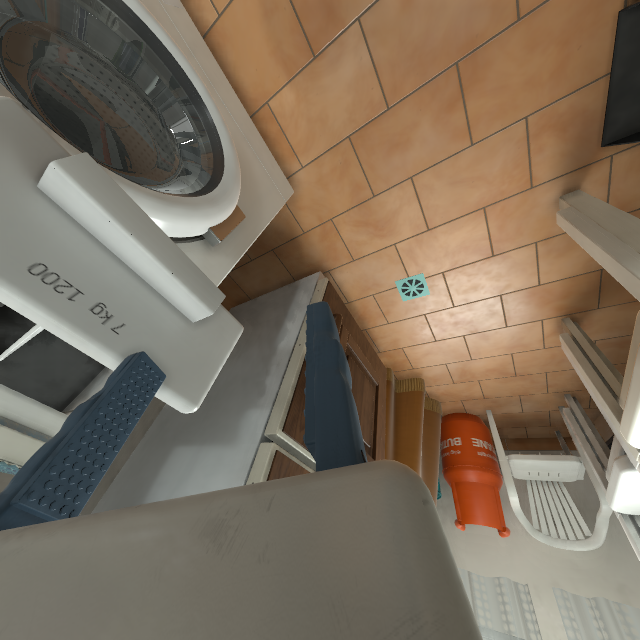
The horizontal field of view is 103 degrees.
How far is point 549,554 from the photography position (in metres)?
1.285

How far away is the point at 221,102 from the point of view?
0.632 metres

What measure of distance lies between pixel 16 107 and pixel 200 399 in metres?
0.215

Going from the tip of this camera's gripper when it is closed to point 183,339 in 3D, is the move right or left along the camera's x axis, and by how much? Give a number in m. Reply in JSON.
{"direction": "left", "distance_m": 0.104}

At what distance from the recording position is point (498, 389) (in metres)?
1.370

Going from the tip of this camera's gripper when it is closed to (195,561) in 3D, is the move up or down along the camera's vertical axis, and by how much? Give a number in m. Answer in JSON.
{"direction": "down", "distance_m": 0.042}

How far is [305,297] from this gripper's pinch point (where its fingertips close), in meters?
0.804

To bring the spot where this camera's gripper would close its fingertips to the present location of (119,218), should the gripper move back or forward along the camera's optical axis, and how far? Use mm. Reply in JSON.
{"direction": "forward", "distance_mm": 22}

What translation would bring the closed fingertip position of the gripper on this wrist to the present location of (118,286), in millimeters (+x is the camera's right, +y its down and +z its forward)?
(-133, -24, 35)

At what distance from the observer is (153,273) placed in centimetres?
18.1

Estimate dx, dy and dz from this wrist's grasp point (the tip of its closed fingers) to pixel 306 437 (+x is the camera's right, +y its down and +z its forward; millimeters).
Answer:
(1, 32, -67)

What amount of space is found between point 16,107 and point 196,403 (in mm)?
215

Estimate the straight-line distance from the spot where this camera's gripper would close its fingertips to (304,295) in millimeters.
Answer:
822

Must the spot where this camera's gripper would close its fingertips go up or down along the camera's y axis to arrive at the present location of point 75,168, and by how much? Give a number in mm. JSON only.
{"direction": "up", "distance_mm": 88}

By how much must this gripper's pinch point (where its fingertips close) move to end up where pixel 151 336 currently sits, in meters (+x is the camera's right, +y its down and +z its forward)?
(-0.117, 0.011, 0.045)

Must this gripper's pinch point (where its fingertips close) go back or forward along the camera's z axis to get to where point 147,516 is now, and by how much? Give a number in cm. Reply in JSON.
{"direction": "back", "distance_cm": 8.3}

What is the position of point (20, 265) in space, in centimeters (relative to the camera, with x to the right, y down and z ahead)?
(-16.1, -2.9, 13.6)

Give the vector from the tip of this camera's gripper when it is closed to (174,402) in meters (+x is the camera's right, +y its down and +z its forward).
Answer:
(-0.104, 0.060, 0.051)

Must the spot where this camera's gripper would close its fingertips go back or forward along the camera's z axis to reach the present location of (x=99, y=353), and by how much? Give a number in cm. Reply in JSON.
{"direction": "forward", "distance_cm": 2.0}

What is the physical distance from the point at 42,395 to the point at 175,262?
30.4 cm
